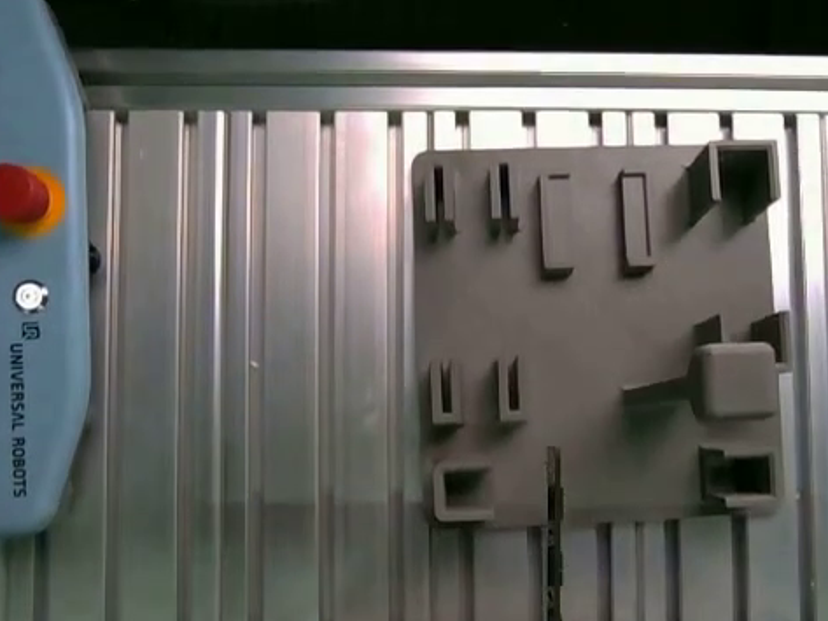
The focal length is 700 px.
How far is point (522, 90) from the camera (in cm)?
40.8
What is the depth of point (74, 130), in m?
0.359
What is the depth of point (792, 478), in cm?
40.4
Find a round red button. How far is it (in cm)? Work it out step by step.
Position in the image: (13, 196)
Edge pixels: (14, 165), (14, 223)
Size in the image = 223 − 165 = 58 px
Physical size ≈ 2.8 cm
Depth = focal length × physical size ÷ size in the image = 700 × 2.8 ÷ 58 = 33.8 cm
